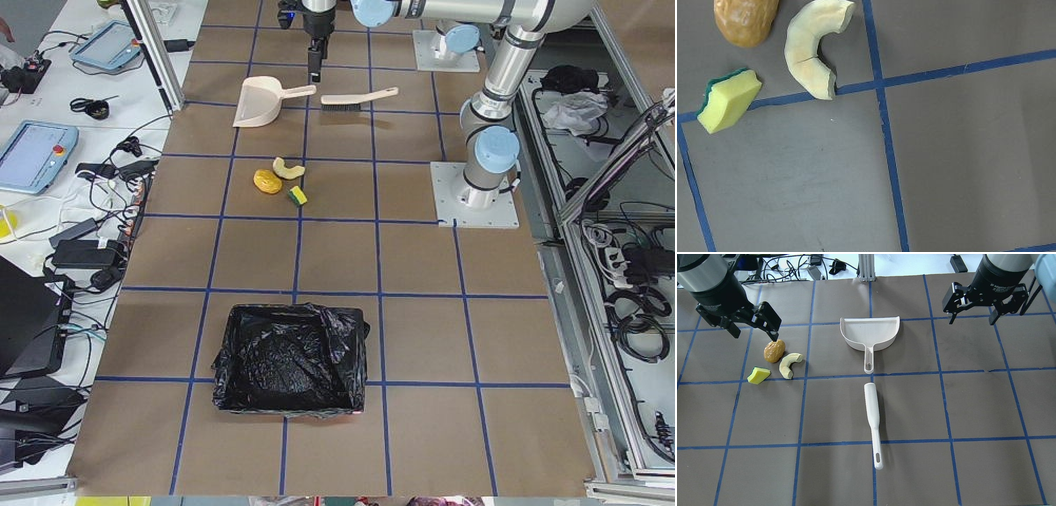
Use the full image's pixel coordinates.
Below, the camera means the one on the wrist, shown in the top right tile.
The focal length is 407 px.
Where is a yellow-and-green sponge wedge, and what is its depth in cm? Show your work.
Position in the image: (729, 101)
Endpoints: (704, 126), (748, 68)
Apparent size = √((748 − 704)² + (126 − 68)²) = 73 px
Real size ≈ 7.9 cm
Depth = focal length × real size ÷ apparent size = 407 × 7.9 ÷ 73 = 44.0 cm
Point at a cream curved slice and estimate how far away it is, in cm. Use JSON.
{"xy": [813, 55], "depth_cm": 43.0}
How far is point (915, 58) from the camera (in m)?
0.457
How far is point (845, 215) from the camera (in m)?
0.489
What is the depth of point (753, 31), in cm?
40.6
